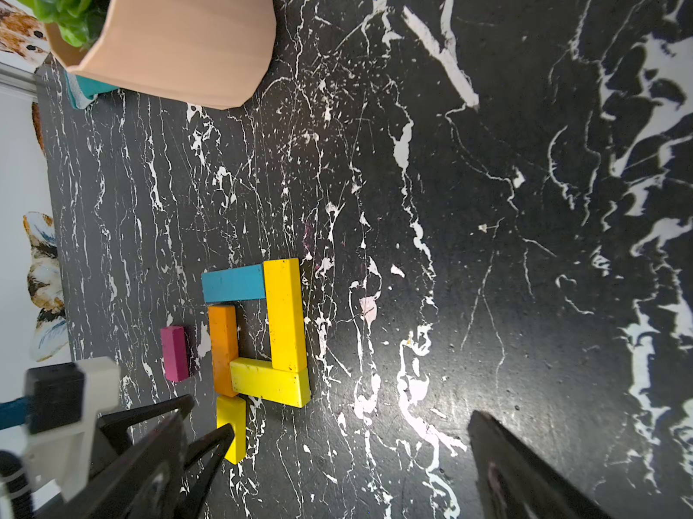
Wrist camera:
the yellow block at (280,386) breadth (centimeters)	3
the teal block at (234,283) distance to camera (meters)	0.28
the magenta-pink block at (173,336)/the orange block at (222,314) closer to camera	orange block
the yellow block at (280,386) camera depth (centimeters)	26
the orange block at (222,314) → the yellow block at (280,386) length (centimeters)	9
